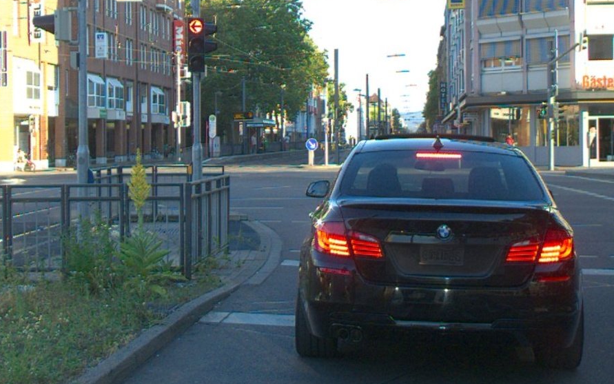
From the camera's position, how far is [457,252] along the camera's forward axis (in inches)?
263

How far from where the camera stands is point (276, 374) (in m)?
7.20

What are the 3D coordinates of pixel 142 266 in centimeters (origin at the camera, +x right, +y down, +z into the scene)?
(-150, 65, 1008)

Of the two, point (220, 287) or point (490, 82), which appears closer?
point (220, 287)

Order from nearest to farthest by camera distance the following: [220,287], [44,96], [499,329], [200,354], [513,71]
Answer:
[499,329] < [200,354] < [220,287] < [513,71] < [44,96]

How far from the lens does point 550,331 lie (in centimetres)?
662

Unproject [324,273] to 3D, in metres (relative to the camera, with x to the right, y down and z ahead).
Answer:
(0.10, 0.46, 6.66)

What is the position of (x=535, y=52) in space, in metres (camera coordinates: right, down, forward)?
(12.33, -7.24, 60.74)

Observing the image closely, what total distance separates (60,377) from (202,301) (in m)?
3.09

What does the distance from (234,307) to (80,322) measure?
185 cm

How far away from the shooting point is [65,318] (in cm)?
854

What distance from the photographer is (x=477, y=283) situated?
258 inches

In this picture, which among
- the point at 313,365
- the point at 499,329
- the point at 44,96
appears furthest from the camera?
the point at 44,96

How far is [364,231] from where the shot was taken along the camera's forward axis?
671 cm

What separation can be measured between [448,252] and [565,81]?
54.6 meters

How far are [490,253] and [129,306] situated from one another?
3.18 meters

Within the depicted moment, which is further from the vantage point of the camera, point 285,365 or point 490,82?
point 490,82

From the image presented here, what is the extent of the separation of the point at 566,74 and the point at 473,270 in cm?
5459

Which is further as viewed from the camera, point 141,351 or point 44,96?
point 44,96

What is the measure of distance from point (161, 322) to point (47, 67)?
65.2 meters

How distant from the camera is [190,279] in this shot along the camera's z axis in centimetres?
1134

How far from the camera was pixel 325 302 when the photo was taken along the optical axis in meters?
6.79

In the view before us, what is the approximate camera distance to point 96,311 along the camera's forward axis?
348 inches
